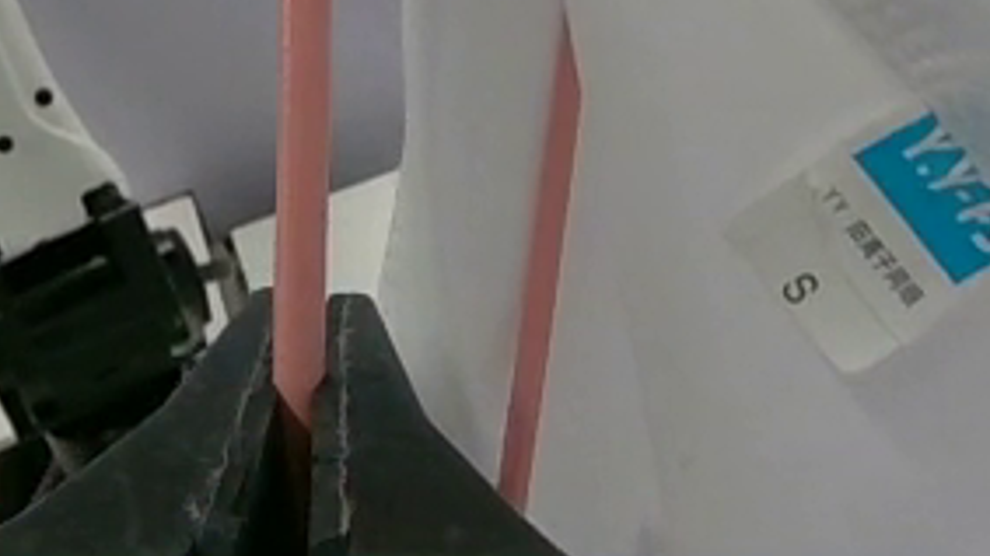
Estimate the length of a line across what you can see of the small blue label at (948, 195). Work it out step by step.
True span: about 1.0 cm
Endpoints: (910, 225), (979, 172)
Span in pixels = sqrt((979 - 910)^2 + (225 - 172)^2) = 87 px
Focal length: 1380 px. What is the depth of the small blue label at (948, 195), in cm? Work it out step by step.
Distance from the camera = focal length * true span / span in pixels = 1380 * 1.0 / 87 = 15.9 cm
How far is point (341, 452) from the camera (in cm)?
9.7
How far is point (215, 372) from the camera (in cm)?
11.5
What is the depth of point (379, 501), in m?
0.088
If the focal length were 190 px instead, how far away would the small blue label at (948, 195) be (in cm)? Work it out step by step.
Distance from the camera = focal length * true span / span in pixels = 190 * 1.0 / 87 = 2.2 cm
